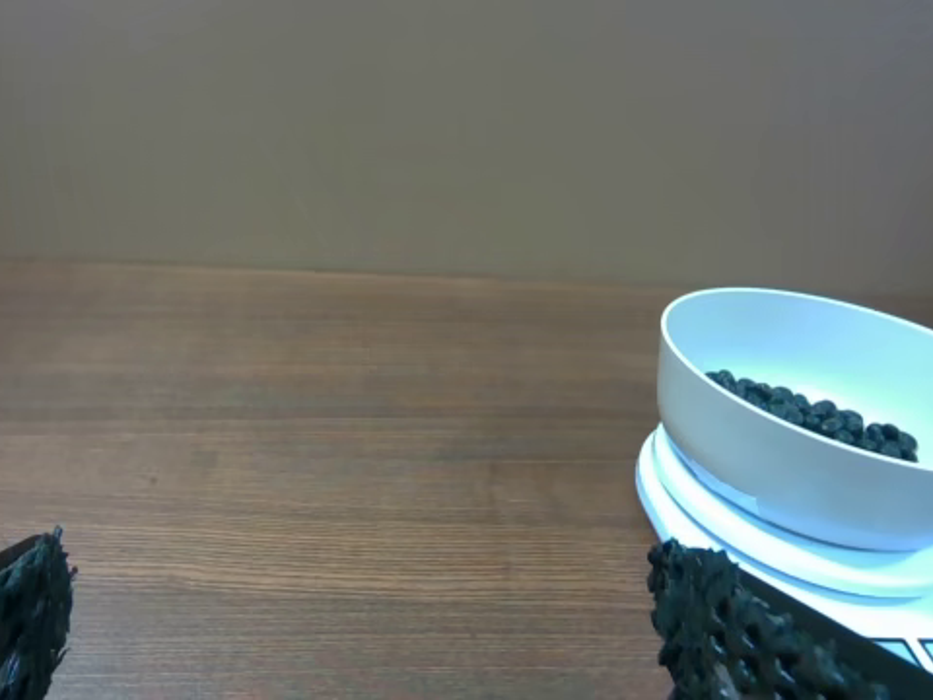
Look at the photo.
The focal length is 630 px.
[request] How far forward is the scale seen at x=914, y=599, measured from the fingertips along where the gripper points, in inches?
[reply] 5.1 inches
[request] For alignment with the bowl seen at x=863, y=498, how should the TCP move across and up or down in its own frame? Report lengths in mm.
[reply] 192 millimeters to the right and 89 millimeters down
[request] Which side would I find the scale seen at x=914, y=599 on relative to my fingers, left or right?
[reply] right
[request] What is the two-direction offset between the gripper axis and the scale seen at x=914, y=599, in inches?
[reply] 9.3 inches to the right and 5.8 inches down
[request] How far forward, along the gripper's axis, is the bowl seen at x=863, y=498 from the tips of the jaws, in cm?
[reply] 12.6 centimeters
